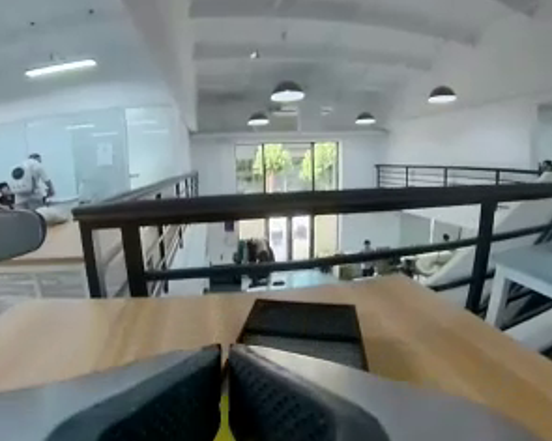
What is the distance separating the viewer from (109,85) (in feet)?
13.889

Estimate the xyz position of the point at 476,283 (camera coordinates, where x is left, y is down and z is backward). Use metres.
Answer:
(-0.906, 0.281, -1.162)

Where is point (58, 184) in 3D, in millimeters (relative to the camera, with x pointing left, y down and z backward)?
(4013, -674, -4303)

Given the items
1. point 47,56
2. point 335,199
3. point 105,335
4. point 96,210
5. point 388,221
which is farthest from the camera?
point 388,221

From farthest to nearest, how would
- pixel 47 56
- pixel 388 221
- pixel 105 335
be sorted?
1. pixel 388 221
2. pixel 47 56
3. pixel 105 335

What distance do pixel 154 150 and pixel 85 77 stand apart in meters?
1.911

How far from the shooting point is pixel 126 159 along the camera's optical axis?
4623 millimetres

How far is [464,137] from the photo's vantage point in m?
5.226

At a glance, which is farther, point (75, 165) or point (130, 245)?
point (75, 165)

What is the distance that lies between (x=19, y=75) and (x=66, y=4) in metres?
2.126

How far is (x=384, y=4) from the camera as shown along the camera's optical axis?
3.630 m

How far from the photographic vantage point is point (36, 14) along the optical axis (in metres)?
2.584

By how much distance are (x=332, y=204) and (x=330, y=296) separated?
285 mm

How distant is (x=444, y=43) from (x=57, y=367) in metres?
6.555

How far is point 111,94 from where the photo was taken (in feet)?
14.098

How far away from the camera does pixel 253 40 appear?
449.5 cm

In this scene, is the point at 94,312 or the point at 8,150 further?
the point at 8,150

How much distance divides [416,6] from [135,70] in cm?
478.3

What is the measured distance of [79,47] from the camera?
375.8 cm

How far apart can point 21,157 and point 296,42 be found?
563.8 cm

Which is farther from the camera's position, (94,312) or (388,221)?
(388,221)

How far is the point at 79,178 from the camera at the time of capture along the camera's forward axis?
14.478 feet

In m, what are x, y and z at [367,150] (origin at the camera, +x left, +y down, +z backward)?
(-2.456, -1.838, -7.359)
